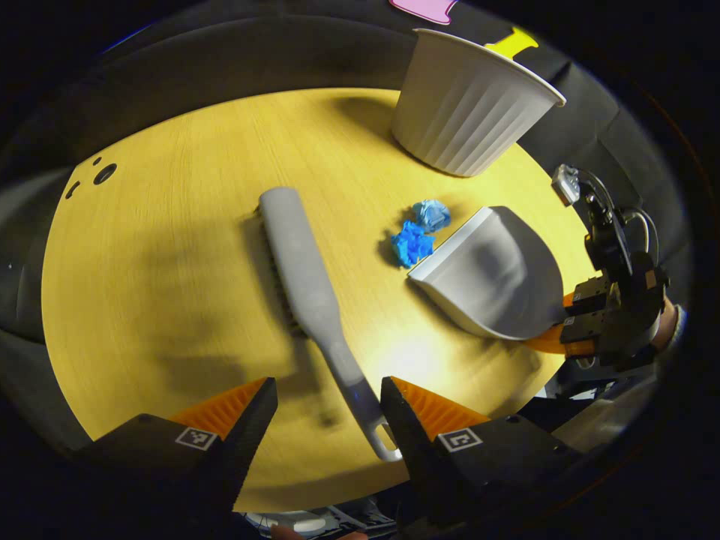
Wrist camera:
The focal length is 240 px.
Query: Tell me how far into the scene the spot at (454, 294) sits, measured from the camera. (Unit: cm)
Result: That's 24.9 cm.
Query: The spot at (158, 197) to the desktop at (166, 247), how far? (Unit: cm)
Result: roughly 8.4 cm
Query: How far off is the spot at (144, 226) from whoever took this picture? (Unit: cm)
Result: Its depth is about 18.7 cm.
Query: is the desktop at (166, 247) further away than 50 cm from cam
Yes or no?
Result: No.
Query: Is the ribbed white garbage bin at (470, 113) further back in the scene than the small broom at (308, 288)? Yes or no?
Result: Yes.
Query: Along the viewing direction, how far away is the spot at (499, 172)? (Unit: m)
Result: I'd say 0.357 m.
